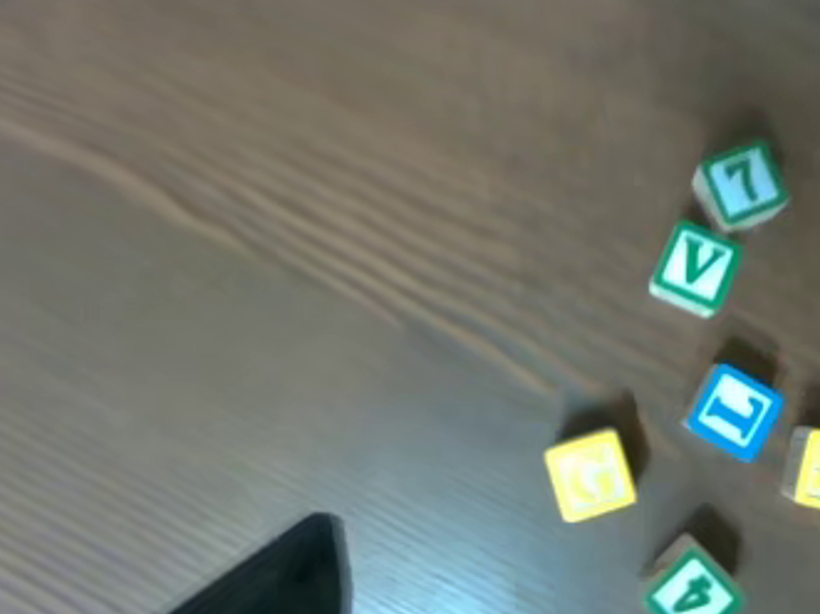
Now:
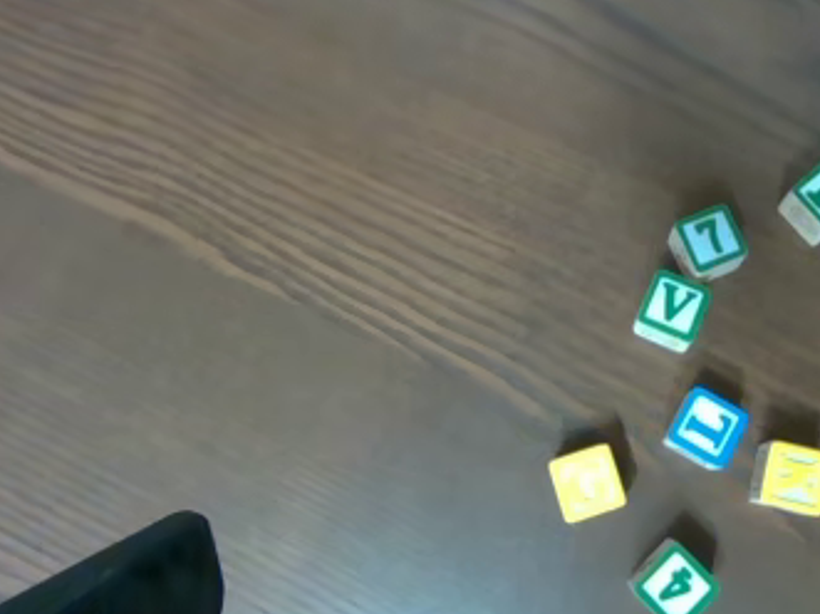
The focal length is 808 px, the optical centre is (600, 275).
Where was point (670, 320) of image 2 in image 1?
[692, 283]
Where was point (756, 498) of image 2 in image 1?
[790, 494]
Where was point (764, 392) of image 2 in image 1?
[803, 366]
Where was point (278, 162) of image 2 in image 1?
[233, 88]
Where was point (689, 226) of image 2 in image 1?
[718, 168]
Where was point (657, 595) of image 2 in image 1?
[671, 606]
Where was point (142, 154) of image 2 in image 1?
[76, 80]
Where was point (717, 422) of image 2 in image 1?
[745, 406]
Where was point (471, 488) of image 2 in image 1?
[460, 473]
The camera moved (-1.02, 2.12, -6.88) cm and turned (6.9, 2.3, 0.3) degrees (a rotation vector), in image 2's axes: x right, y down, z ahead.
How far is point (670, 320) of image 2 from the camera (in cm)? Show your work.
In image 1: (692, 283)
Lens distortion: small
With the camera's turn undone = (692, 283) rotated by (-6.9, -2.3, -0.3) degrees = (660, 380)
Parallax in y = 380 - 320 = 60 px
Pixels from centre = 380 - 275 = 105 px
Depth = (focal length * move down - pixels from centre * move ahead) / parallax = (808 * 2.12 - 105 * (-6.88)) / 60 = (1712.96 - (-722.4)) / 60 = 2435.36 / 60 = 40.6 cm
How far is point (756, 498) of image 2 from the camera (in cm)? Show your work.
In image 1: (790, 494)
Lens distortion: small
With the camera's turn undone = (790, 494) rotated by (-6.9, -2.3, -0.3) degrees = (765, 599)
Parallax in y = 599 - 498 = 101 px
Pixels from centre = 599 - 275 = 324 px
Depth = (focal length * move down - pixels from centre * move ahead) / parallax = (808 * 2.12 - 324 * (-6.88)) / 101 = (1712.96 - (-2229.12)) / 101 = 3942.08 / 101 = 39.0 cm
